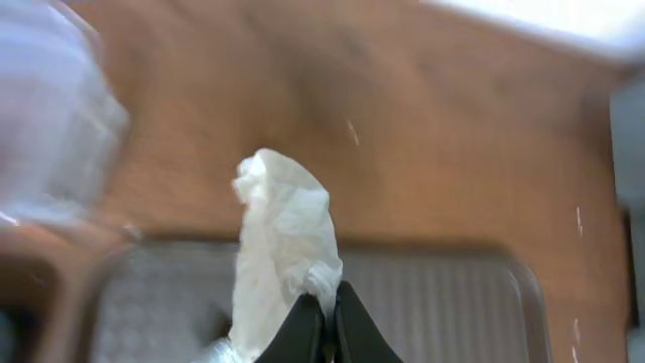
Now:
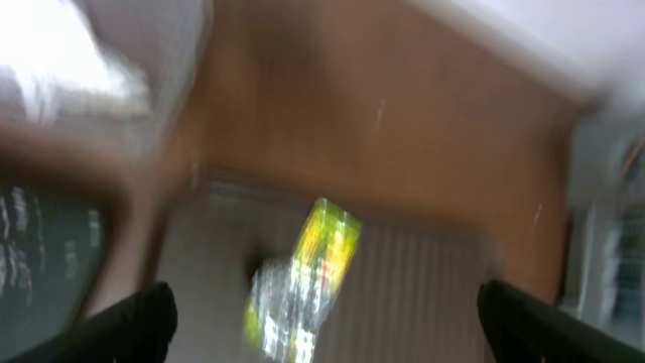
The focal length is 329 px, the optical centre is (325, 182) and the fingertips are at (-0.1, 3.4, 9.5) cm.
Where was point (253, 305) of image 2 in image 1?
out of view
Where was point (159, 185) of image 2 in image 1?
[90, 260]
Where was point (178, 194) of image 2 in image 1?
[112, 265]
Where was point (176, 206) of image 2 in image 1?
[112, 280]
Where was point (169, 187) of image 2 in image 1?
[100, 261]
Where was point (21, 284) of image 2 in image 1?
out of view
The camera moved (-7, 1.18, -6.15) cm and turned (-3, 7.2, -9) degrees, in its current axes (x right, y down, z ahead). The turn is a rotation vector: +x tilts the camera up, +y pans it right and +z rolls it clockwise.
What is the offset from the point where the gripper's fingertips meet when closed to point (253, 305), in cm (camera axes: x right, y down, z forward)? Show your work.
In image 1: out of view, so can't triangulate
Depth ≈ 30.2 cm
Right of the camera = (x - centre x) * depth / focal length = (253 - 325) * 30.2 / 329 = -6.6 cm
Down from the camera = (y - centre y) * depth / focal length = (305 - 182) * 30.2 / 329 = 11.3 cm
From the fingertips = (right, down, depth) - fingertips = (-6.6, 11.3, 30.2) - (-0.1, 3.4, 9.5) = (-6.5, 7.9, 20.7) cm
Is that point where the fingertips would close? no
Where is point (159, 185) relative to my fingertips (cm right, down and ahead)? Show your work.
In image 1: (90, 260)
Lens distortion: small
With the camera's turn undone = (90, 260) rotated by (3, -7.2, 9) degrees = (14, 205)
Parallax in x = 14 - 159 = -145 px
Pixels from centre = 14 - 325 = -311 px
Depth = (focal length * move right - pixels from centre * move ahead) / parallax = (329 * (-7) - (-311) * (-6.15)) / (-145) = (-2303 - 1912.65) / (-145) = -4215.65 / (-145) = 29.1 cm
Right of the camera = (x - centre x) * depth / focal length = (159 - 325) * 29.1 / 329 = -14.7 cm
Down from the camera = (y - centre y) * depth / focal length = (185 - 182) * 29.1 / 329 = 0.3 cm
From the fingertips = (right, down, depth) - fingertips = (-14.7, 0.3, 29.1) - (-0.1, 3.4, 9.5) = (-14.6, -3.1, 19.6) cm
Is that point where the fingertips would close? no
